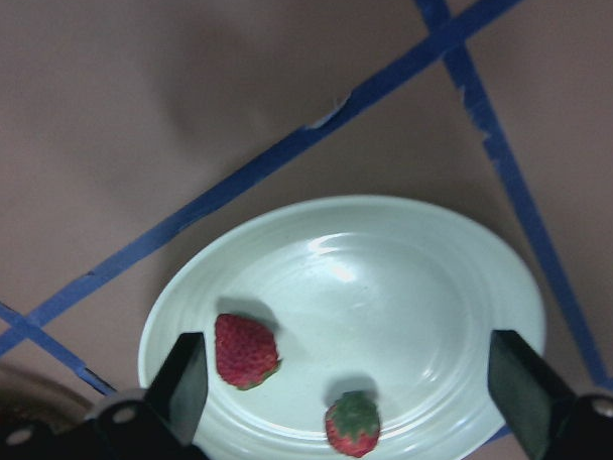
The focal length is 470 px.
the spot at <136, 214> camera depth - 21.4 centimetres
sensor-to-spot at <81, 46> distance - 17.9 centimetres
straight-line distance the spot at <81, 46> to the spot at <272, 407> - 20.3 centimetres
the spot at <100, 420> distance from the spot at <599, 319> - 26.4 centimetres
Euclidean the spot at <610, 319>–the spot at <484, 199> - 11.6 centimetres
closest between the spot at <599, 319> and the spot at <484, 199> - the spot at <484, 199>
